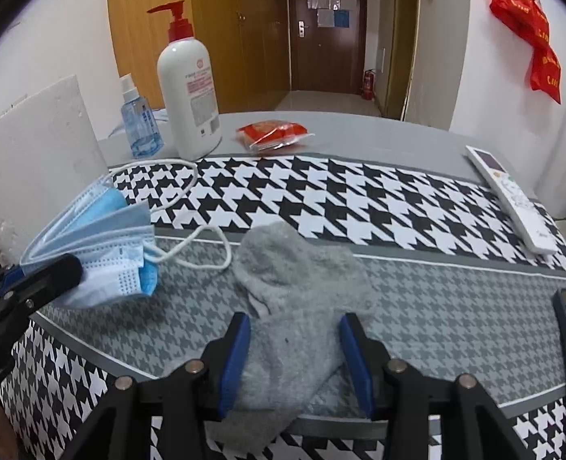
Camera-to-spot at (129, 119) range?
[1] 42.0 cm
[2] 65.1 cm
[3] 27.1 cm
3
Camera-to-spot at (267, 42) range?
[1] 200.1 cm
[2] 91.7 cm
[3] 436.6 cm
1
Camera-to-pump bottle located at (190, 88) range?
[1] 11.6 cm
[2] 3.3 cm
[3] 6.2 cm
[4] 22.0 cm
4
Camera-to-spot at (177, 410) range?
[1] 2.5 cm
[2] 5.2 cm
2
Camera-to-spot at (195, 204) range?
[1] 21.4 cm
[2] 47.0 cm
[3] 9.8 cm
1
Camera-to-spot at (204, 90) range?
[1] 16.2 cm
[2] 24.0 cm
2
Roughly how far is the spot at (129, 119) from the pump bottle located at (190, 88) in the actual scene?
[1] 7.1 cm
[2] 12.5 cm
2
